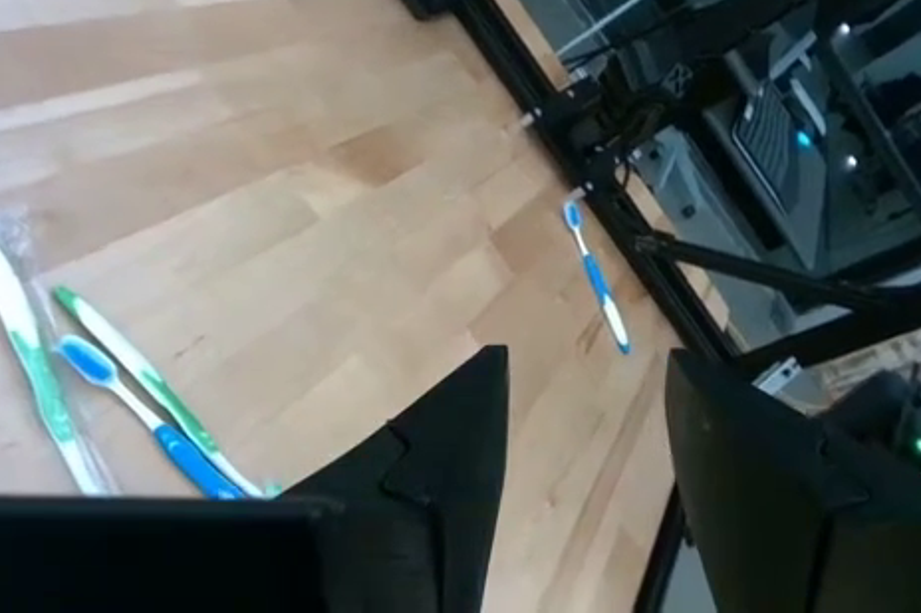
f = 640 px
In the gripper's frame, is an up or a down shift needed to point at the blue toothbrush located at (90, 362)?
down

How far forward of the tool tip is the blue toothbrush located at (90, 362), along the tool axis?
approx. 0.195 m

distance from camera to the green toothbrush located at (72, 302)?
approx. 0.341 m

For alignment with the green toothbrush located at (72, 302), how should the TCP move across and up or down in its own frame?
0.254 m left, 0.081 m down

